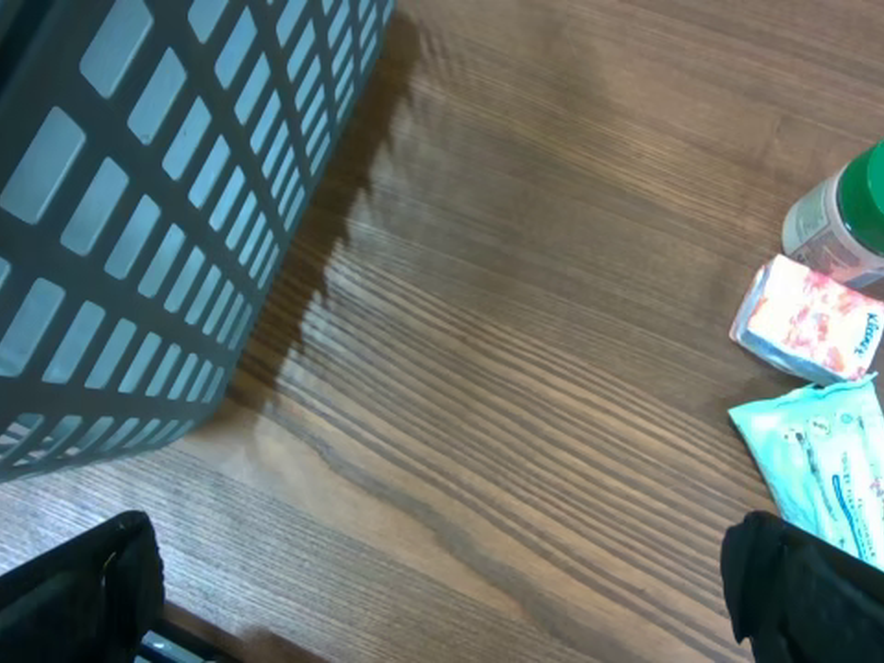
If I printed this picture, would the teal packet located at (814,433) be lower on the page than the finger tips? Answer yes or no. no
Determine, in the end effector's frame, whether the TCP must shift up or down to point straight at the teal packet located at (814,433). down
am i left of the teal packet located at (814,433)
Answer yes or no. yes
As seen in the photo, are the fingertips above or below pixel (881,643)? above
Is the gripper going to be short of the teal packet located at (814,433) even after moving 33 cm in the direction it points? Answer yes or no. no
